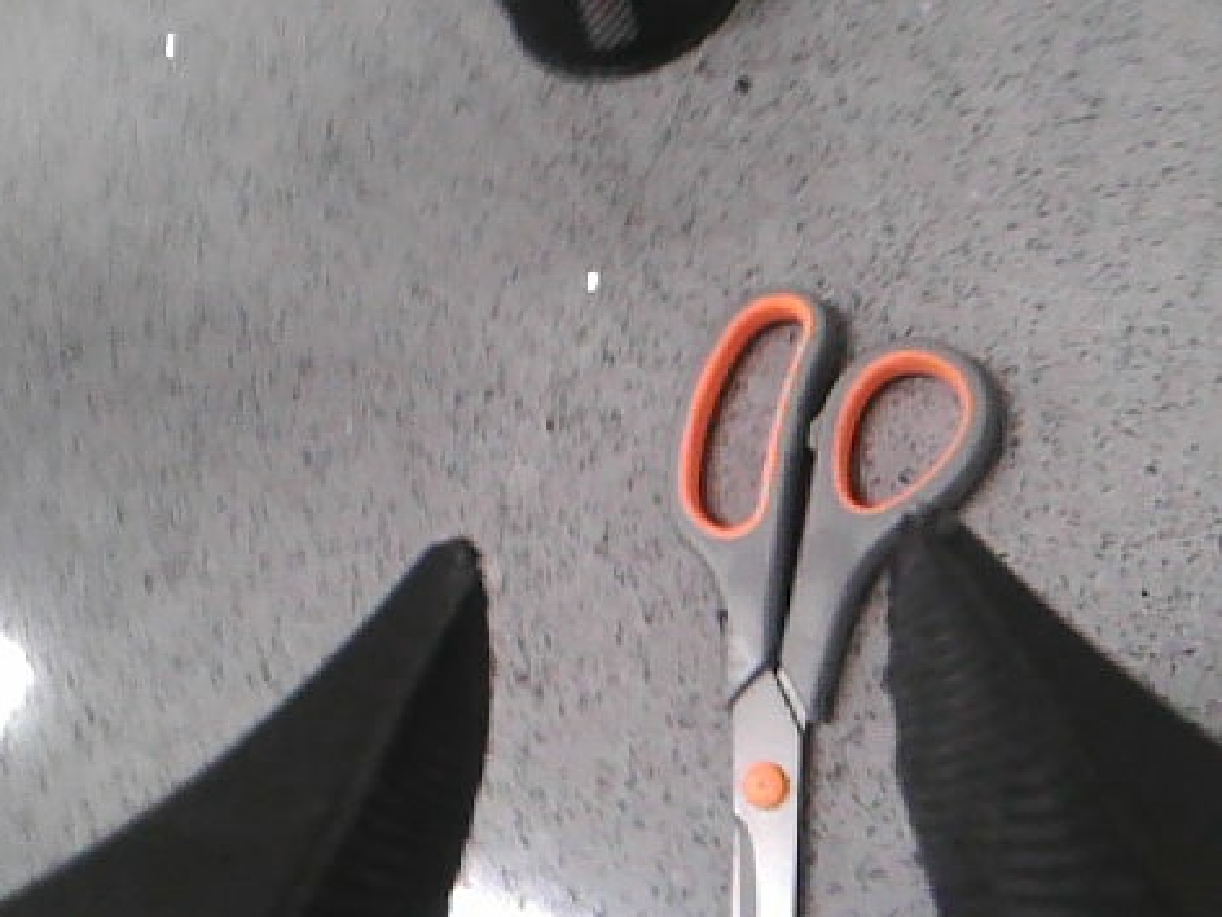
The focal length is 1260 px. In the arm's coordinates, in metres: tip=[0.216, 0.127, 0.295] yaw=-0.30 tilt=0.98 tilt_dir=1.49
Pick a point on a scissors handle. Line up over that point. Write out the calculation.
Scissors handle: at (850, 527)
Where the gripper would land: (982, 884)
Offset right in the image ≈ -0.017 m
Offset up in the image ≈ 0.076 m
Image right, in the arm's axes = (cos(yaw), sin(yaw)) = (cos(-0.30), sin(-0.30)) = (0.955, -0.296)
Image up, in the arm's axes = (-sin(yaw), cos(yaw)) = (0.296, 0.955)
Move = offset right × image right + offset up × image up = -0.017 × (0.955, -0.296) + 0.076 × (0.296, 0.955) = (0.006, 0.078) m
Goal = tip + move = (0.216, 0.127) + (0.006, 0.078) = (0.222, 0.205) m
Length of the move = √(0.006² + 0.078²) = 0.078 m
Lined up before moving (within 0.02 m)? 0.078 ≥ 0.02, so no
